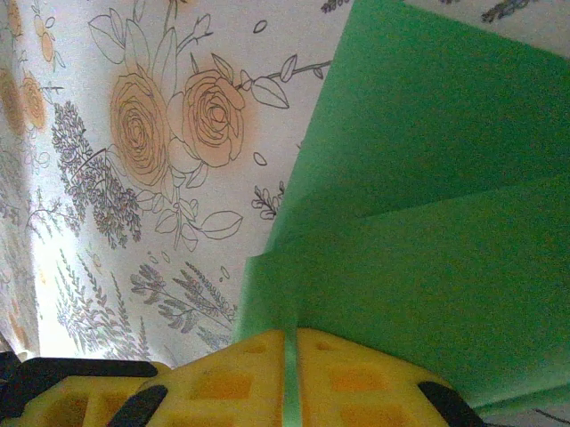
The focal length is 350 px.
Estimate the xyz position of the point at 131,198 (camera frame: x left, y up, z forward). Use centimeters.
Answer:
(6.2, 0.6, 13.8)

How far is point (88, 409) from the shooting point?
0.100m

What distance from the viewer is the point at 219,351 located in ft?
0.252

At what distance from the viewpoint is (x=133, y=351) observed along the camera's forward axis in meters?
0.179

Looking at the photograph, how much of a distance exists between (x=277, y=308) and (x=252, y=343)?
13 millimetres

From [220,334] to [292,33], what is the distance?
0.095 m

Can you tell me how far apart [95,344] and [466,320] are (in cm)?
22.9

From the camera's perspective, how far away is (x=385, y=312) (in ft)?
0.233

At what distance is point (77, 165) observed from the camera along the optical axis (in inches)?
6.47

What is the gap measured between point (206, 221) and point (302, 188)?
0.139 feet

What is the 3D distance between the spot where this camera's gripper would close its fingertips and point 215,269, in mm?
35

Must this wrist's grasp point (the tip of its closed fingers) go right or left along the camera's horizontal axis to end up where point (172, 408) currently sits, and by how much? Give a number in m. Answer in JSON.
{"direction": "left", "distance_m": 0.020}

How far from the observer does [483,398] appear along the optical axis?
62mm

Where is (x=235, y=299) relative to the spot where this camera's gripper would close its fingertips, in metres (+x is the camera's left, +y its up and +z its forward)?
(0.017, 0.009, 0.016)

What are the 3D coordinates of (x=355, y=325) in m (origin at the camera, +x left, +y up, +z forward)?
(-0.015, -0.025, 0.077)

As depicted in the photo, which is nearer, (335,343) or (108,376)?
(335,343)

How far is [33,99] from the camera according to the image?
0.181 m

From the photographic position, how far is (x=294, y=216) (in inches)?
3.23

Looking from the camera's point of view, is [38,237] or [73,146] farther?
[38,237]

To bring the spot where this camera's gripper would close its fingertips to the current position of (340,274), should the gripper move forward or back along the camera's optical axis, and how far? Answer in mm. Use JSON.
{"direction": "back", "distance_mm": 17}

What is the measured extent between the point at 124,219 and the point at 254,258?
7.8cm

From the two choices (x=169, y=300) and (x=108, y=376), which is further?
(x=169, y=300)

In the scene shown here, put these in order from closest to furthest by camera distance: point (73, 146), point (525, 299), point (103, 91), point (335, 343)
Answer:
point (525, 299) < point (335, 343) < point (103, 91) < point (73, 146)

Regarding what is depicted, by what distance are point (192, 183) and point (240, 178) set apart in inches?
0.89

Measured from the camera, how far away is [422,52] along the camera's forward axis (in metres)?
0.056

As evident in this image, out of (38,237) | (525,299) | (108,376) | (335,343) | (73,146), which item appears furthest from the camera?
(38,237)

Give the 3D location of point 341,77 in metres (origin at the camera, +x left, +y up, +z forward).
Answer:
(-0.010, 0.026, 0.066)
